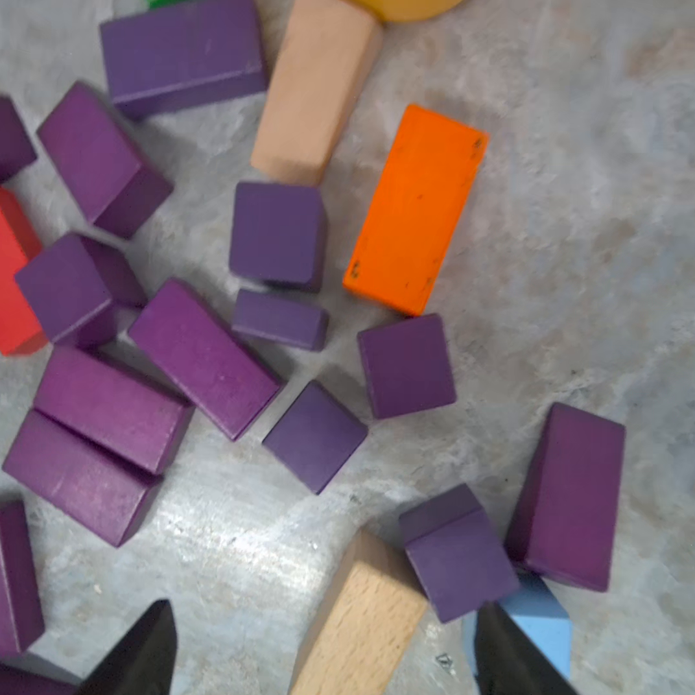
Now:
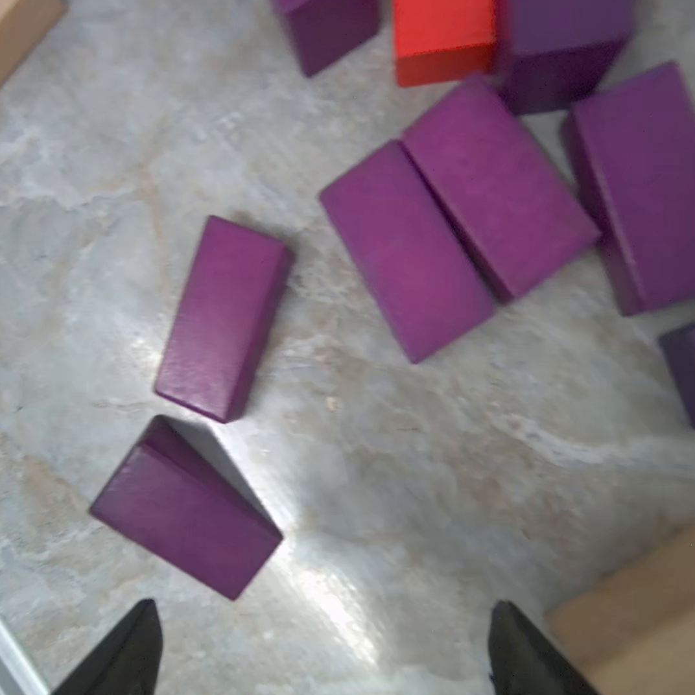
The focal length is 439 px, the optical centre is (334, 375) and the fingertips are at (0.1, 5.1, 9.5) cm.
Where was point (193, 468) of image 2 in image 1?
[19, 693]
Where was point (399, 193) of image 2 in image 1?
[51, 442]
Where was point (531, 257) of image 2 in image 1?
[152, 444]
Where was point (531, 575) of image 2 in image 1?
[277, 631]
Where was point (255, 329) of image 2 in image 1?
[8, 576]
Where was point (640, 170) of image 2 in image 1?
[186, 353]
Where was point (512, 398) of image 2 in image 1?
[207, 522]
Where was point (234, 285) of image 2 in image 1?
out of view
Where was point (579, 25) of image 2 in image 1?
[82, 302]
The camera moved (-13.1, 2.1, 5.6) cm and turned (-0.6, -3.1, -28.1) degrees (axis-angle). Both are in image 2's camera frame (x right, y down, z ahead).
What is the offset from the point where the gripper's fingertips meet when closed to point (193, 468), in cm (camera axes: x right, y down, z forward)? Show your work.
Same point in image 1: (19, 693)
Lens distortion: small
With the camera's turn undone = (19, 693) rotated by (0.6, 3.1, 28.1) degrees = (-50, 502)
Parallax in x = -50 - 193 = -243 px
Pixels from centre = -50 - 334 = -384 px
Depth = (focal length * move right - pixels from centre * move ahead) / parallax = (439 * (-13.1) - (-384) * 5.6) / (-243) = (-5750.9 - (-2150.4)) / (-243) = -3600.5 / (-243) = 14.8 cm
Right of the camera ~ -4.8 cm
Down from the camera ~ 2.9 cm
Offset = (right, down, depth) - fingertips = (-4.8, 2.9, 14.8) - (0.1, 5.1, 9.5) = (-4.9, -2.2, 5.3) cm
Between the fingers? no
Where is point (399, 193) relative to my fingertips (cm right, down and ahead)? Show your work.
Same point in image 1: (51, 442)
Lens distortion: small
With the camera's turn undone = (51, 442) rotated by (0.6, 3.1, 28.1) degrees = (86, 304)
Parallax in x = 86 - 399 = -313 px
Pixels from centre = 86 - 334 = -248 px
Depth = (focal length * move right - pixels from centre * move ahead) / parallax = (439 * (-13.1) - (-248) * 5.6) / (-313) = (-5750.9 - (-1388.8)) / (-313) = -4362.1 / (-313) = 13.9 cm
Right of the camera ~ 2.1 cm
Down from the camera ~ -5.4 cm
Offset = (right, down, depth) - fingertips = (2.1, -5.4, 13.9) - (0.1, 5.1, 9.5) = (2.0, -10.5, 4.4) cm
Between the fingers? no
